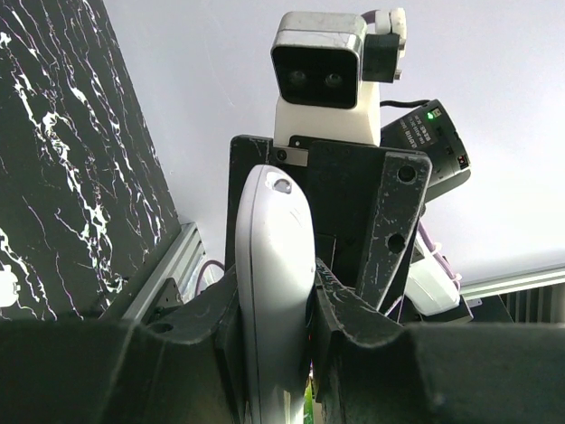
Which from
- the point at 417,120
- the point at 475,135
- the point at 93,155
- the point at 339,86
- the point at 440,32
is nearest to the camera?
the point at 339,86

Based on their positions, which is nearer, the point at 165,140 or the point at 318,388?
the point at 318,388

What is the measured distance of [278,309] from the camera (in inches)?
3.47

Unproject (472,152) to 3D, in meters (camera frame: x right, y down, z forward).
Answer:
(0.382, -0.120, 0.704)

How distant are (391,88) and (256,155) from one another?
569 mm

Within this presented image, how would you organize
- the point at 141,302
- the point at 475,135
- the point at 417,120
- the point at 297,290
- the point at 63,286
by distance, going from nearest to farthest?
1. the point at 297,290
2. the point at 417,120
3. the point at 63,286
4. the point at 141,302
5. the point at 475,135

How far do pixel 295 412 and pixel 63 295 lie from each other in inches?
12.51

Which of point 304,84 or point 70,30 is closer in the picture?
point 304,84

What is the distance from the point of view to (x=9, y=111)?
0.32 metres

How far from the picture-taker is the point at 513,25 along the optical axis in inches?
24.65

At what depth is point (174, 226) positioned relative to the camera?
652mm

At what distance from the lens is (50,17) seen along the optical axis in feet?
1.34

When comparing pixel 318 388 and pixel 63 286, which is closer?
pixel 318 388

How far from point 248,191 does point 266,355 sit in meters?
0.04

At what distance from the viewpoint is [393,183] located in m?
0.17

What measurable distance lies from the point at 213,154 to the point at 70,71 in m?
0.31

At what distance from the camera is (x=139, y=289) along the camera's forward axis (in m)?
0.48

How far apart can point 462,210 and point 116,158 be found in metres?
0.67

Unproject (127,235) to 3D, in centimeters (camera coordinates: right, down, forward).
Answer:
(-21.0, 3.2, 47.6)

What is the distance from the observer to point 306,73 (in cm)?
16.7

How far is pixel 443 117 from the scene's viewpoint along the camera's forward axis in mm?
235

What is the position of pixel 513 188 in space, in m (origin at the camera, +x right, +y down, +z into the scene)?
(0.485, -0.049, 0.730)

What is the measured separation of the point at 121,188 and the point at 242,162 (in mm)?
367
